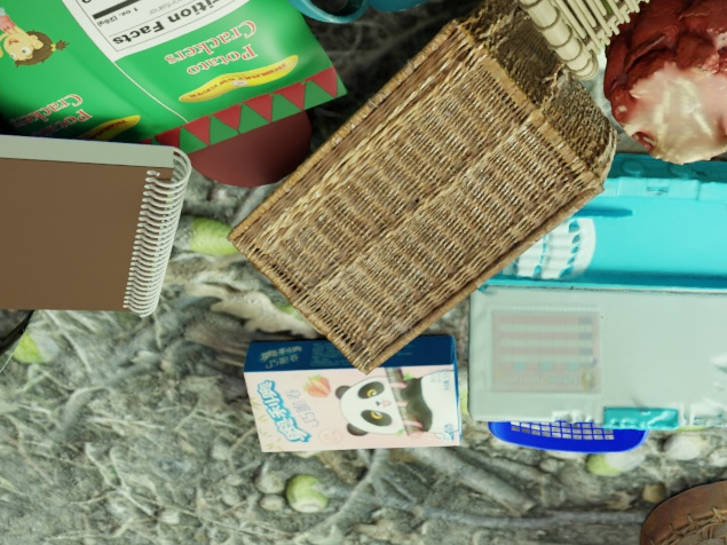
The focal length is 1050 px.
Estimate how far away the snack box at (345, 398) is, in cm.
77.9
